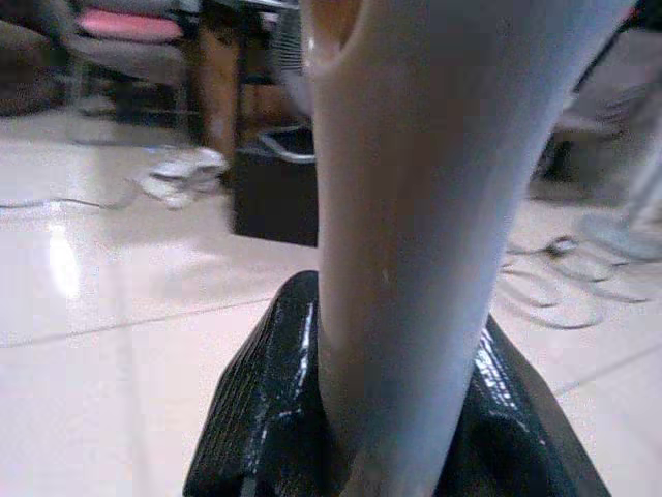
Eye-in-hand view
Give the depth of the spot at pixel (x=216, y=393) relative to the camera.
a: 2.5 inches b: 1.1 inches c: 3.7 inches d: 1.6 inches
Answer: a
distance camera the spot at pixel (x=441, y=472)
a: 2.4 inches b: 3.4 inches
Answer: a
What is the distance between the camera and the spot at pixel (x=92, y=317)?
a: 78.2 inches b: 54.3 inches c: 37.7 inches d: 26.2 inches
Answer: c
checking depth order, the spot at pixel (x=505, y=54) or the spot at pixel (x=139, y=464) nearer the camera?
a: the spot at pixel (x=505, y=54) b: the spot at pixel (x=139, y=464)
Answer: a
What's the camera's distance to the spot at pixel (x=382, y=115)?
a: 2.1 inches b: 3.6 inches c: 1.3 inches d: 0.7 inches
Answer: a
